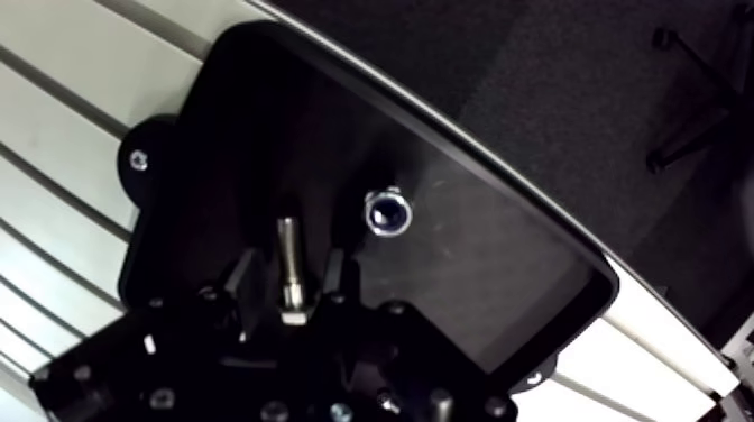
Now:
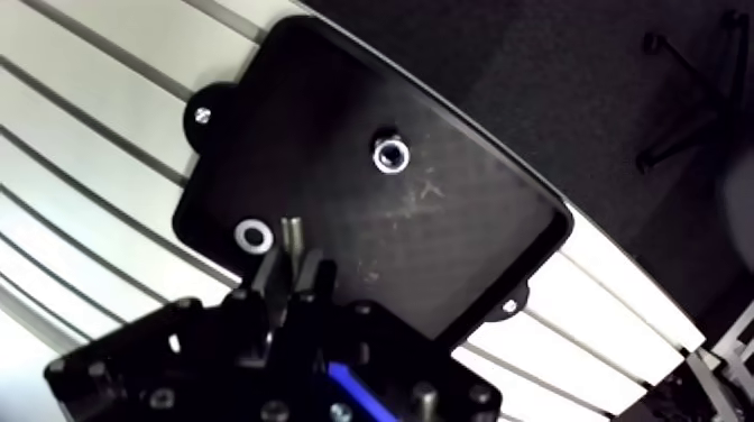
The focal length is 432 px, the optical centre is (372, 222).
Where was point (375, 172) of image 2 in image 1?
[367, 233]
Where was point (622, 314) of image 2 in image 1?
[656, 370]
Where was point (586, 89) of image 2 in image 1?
[595, 87]
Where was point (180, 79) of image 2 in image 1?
[112, 111]
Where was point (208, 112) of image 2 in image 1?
[144, 157]
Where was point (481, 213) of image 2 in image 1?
[503, 276]
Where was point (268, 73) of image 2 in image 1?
[217, 102]
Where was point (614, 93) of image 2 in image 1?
[624, 92]
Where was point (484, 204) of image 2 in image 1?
[507, 266]
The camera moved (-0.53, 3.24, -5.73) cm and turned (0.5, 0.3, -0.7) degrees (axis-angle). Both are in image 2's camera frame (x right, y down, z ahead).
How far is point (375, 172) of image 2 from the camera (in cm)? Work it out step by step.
Same point in image 1: (367, 233)
Lens distortion: small
Corrected for the turn = (367, 233) rotated by (-0.5, -0.3, 0.7) degrees = (365, 237)
Parallax in y = 237 - 172 = 65 px
Pixels from centre = 237 - 222 = 15 px
Depth = (focal length × move down - pixels from centre × move ahead) / parallax = (432 × 3.24 - 15 × (-5.73)) / 65 = (1399.68 - (-85.95)) / 65 = 1485.63 / 65 = 22.9 cm
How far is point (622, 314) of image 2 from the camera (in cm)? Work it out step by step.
Same point in image 1: (656, 370)
Lens distortion: too large to triangulate
Depth by eye ≈ 28.9 cm
